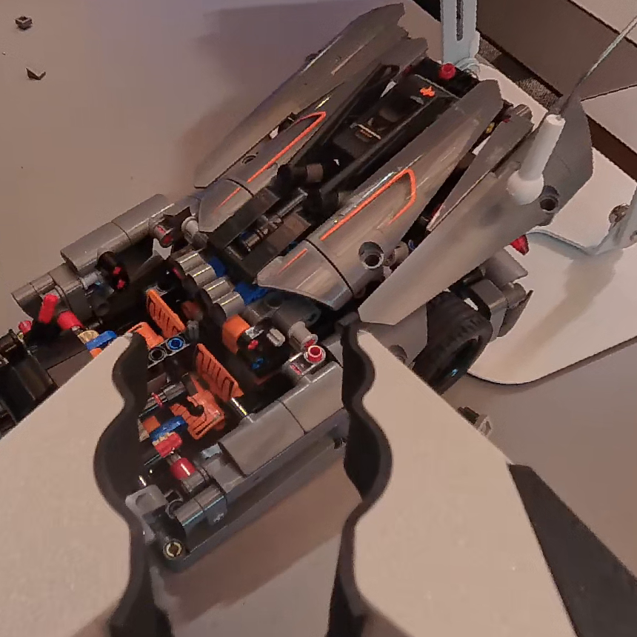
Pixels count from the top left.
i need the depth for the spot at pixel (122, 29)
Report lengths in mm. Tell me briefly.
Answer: From the lens, the spot at pixel (122, 29) is about 424 mm away.
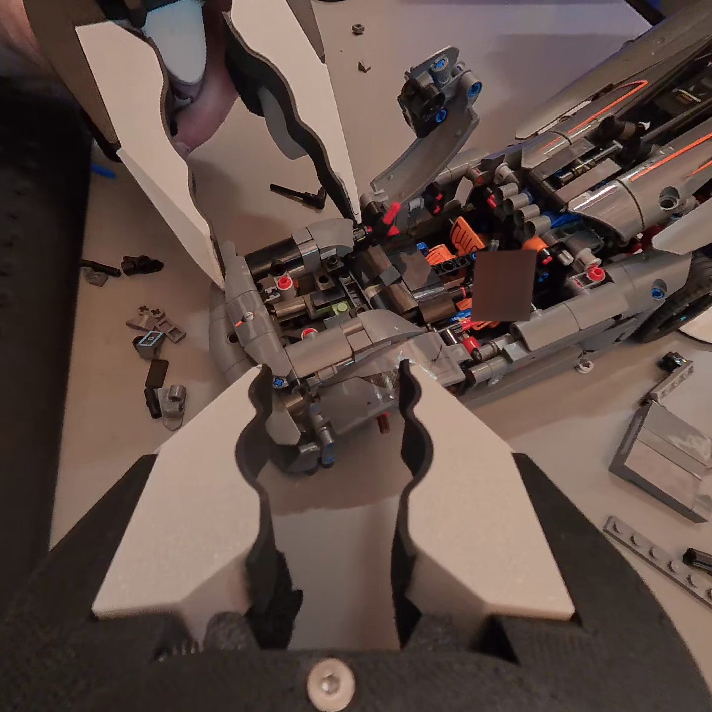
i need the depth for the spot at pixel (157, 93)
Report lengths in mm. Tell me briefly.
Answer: From the lens, the spot at pixel (157, 93) is about 169 mm away.
